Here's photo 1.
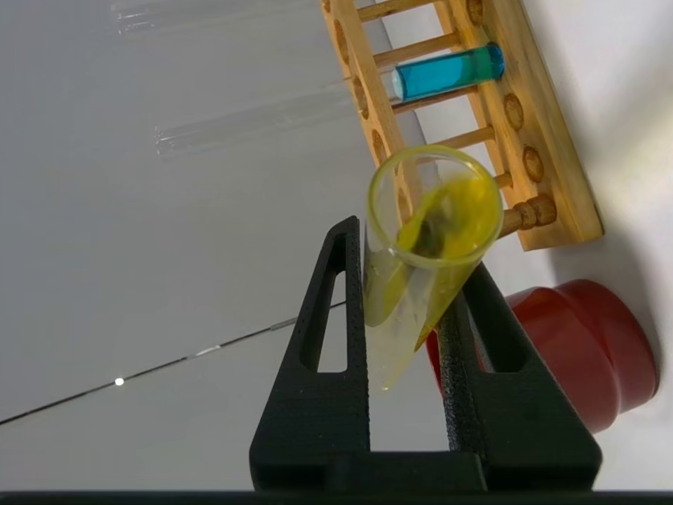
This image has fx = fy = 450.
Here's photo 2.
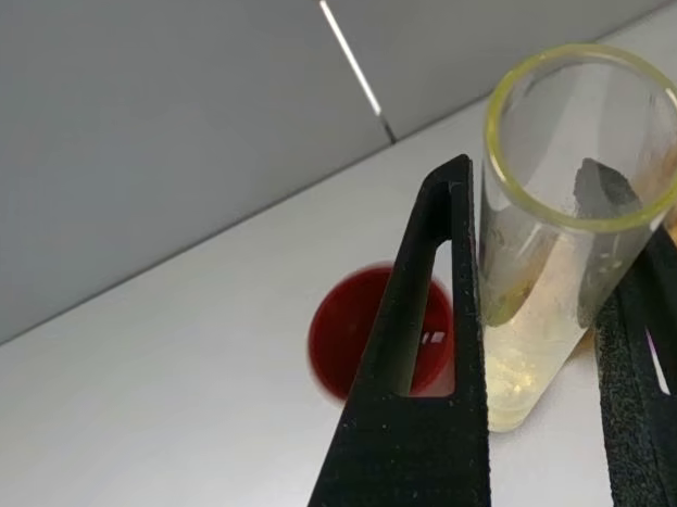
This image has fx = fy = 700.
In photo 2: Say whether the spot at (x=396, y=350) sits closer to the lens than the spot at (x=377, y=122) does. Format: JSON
{"result": true}

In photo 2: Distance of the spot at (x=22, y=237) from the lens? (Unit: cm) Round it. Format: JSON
{"result_cm": 53}

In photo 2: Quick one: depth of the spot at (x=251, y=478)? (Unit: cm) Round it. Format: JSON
{"result_cm": 47}

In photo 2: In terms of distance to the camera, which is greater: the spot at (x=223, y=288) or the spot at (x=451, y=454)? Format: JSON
{"result": "spot at (x=223, y=288)"}

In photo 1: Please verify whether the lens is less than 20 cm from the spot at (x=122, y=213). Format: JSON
{"result": false}

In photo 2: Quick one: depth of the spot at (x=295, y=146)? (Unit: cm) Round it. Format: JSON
{"result_cm": 52}

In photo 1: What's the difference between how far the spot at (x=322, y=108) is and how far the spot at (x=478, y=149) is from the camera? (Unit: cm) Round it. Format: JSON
{"result_cm": 12}

